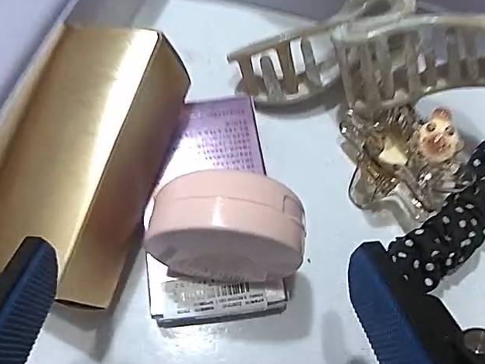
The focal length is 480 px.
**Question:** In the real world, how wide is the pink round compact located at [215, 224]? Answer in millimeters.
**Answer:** ~46 millimeters

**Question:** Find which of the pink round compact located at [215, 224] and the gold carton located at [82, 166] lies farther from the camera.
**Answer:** The gold carton

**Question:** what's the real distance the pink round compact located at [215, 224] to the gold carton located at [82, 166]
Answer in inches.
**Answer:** ~2.1 inches

